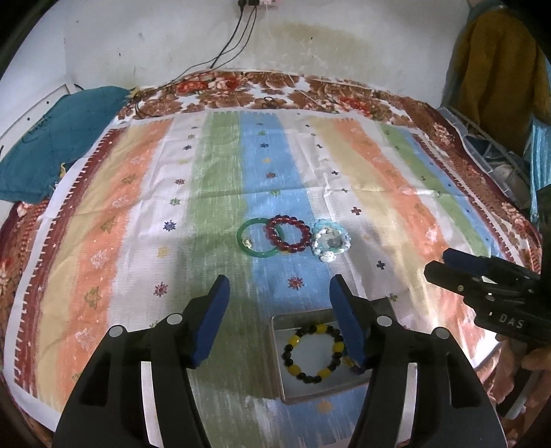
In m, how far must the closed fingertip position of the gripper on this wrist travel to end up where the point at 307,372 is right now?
0.158

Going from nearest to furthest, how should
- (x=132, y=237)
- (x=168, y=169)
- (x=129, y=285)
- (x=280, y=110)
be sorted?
(x=129, y=285), (x=132, y=237), (x=168, y=169), (x=280, y=110)

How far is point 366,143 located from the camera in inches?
22.71

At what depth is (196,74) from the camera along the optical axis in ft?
2.217

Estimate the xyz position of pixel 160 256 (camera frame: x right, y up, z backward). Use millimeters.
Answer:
(-173, -42, -274)

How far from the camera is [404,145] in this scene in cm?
62.5

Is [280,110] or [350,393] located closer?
[350,393]

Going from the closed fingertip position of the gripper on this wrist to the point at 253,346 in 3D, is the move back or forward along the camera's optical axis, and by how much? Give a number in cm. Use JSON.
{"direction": "forward", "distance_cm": 8.8}

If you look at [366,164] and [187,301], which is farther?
[366,164]

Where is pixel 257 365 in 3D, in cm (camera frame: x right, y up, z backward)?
(-2.4, -15.7, -20.3)

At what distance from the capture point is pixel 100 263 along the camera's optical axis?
24.5cm

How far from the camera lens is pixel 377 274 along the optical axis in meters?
0.297

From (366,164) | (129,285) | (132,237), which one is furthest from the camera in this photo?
(366,164)

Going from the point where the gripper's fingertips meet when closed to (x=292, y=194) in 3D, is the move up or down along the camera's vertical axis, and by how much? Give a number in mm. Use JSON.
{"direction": "up", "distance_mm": 95}

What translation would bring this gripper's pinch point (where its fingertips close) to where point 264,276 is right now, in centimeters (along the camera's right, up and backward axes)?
(-2.0, -3.1, -15.3)

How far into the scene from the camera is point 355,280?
291mm

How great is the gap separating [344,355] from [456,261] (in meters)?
0.171

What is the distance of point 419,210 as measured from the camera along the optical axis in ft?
1.345

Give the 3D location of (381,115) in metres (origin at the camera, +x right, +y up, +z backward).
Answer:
(0.435, 0.478, -0.734)

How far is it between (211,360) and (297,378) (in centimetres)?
10.1

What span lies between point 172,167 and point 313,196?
30.2 centimetres

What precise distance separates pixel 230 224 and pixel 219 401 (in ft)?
0.844

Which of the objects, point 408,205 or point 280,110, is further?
point 280,110

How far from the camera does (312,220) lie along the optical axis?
35.5 centimetres

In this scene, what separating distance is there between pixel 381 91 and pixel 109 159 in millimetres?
1188

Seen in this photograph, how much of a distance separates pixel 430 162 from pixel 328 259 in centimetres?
63.3

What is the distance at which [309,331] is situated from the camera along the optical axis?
0.783 ft
